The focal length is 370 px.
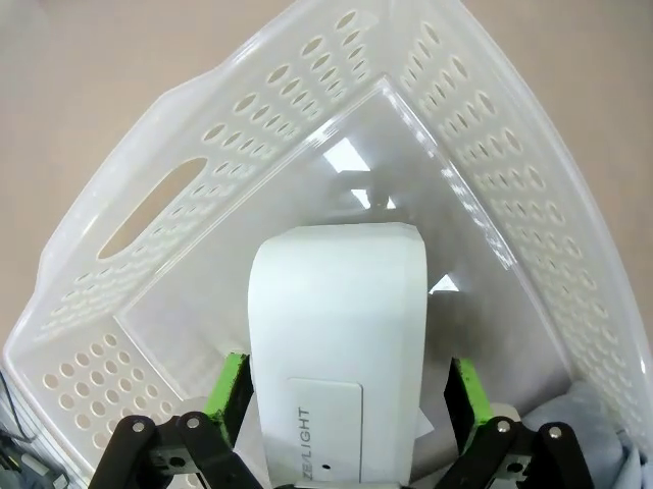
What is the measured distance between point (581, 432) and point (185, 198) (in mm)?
195

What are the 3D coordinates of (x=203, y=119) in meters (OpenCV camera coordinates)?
(-0.033, -0.035, 0.089)

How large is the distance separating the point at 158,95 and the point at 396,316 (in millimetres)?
158

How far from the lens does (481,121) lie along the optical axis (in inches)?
3.83

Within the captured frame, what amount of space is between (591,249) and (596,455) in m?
0.10

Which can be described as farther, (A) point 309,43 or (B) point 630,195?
(B) point 630,195

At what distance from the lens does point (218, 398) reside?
108 millimetres

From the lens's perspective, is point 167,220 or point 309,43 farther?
point 167,220

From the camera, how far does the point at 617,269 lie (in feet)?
0.26

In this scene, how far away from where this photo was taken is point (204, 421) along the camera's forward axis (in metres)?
0.09

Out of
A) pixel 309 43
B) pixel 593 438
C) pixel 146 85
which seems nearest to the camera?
pixel 309 43

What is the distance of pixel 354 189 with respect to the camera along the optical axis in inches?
6.10

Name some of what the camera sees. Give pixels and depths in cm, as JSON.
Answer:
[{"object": "basket floor", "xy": [408, 173], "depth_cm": 15.1}, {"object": "box", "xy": [342, 326], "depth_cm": 8.3}]

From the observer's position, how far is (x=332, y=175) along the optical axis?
155mm

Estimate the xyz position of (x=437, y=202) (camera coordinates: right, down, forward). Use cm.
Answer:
(4.7, -2.2, 15.1)

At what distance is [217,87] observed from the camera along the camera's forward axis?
0.270 feet

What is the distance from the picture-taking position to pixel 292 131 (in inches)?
5.62

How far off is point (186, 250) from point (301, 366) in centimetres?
10.7
